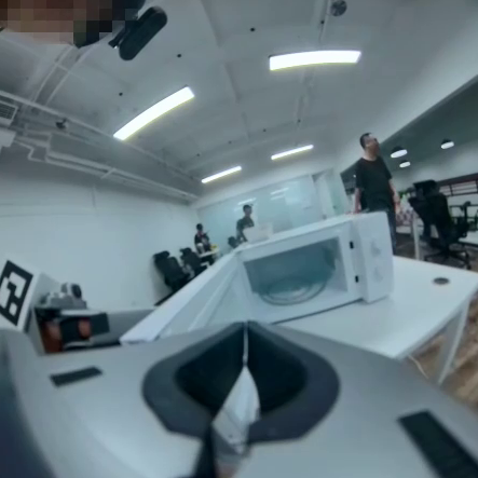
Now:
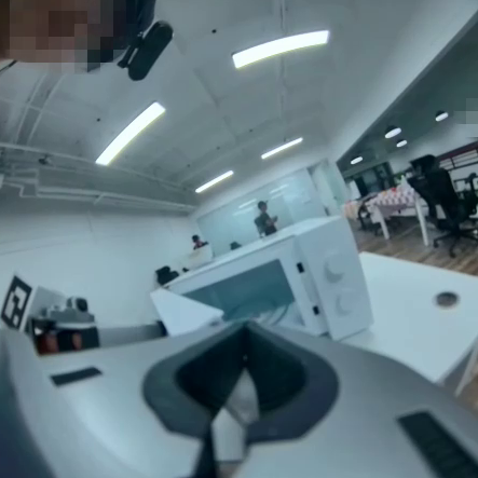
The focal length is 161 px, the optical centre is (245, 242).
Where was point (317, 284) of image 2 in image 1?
[364, 257]
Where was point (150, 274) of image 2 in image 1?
[148, 257]
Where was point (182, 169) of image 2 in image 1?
[192, 158]
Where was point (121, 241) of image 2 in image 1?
[122, 220]
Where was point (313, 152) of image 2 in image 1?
[319, 160]
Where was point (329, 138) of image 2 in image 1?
[338, 150]
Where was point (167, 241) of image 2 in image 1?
[166, 226]
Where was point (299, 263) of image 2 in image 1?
[351, 242]
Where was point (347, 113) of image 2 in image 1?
[360, 129]
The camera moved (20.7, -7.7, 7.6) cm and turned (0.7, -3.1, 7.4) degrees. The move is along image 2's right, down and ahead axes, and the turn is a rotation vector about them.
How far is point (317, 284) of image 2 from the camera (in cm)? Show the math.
Match in image 1: (364, 257)
Lens distortion: too large to triangulate
Depth by eye ≈ 27.7 cm
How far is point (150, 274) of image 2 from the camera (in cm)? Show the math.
Match in image 1: (148, 257)
Lens distortion: too large to triangulate
Depth by eye ≈ 333.3 cm
